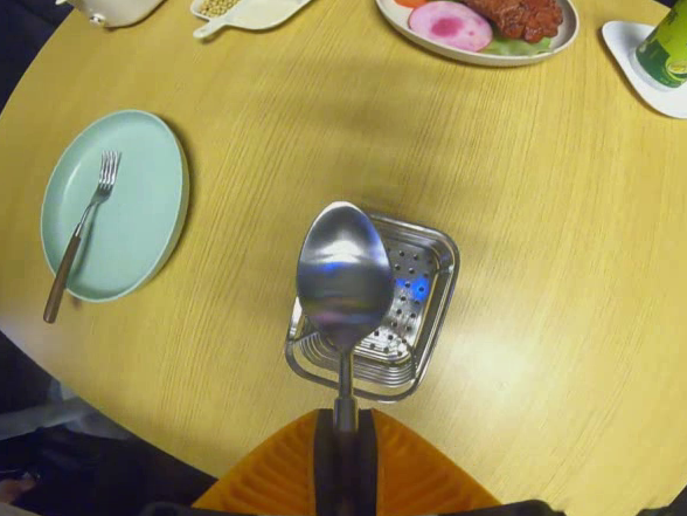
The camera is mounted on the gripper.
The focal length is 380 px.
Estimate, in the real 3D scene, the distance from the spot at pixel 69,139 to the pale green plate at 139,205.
19 cm.
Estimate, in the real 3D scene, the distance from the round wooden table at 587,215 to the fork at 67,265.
48 cm.
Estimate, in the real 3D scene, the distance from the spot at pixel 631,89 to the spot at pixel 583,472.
42 cm.
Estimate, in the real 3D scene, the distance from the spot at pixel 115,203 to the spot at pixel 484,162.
35 cm.
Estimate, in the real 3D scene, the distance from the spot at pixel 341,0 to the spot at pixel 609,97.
29 cm.
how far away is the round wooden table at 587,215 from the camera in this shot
26 cm.
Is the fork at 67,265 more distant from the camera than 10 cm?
Yes.
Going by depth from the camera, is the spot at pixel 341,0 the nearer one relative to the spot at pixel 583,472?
No.
